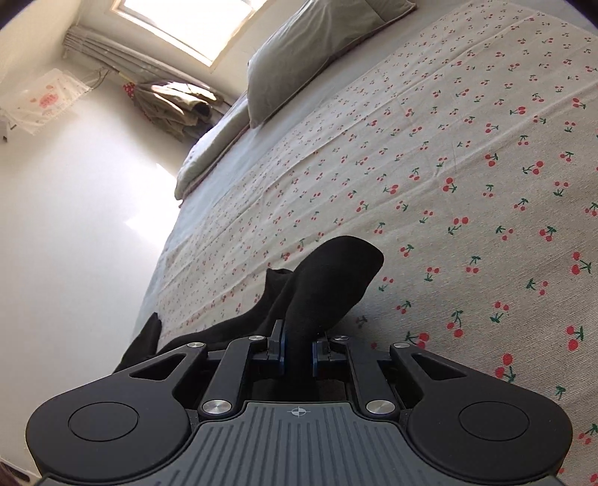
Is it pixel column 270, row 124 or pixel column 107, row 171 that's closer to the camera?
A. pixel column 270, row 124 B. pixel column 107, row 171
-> A.
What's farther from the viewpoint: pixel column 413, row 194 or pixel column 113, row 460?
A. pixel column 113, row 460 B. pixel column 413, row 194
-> B.
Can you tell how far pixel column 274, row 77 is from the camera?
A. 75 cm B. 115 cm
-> A.
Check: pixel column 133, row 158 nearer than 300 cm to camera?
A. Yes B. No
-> A.
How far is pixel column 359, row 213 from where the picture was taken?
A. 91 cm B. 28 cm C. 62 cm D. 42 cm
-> B.
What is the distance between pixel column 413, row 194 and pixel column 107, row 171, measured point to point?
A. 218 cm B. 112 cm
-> A.
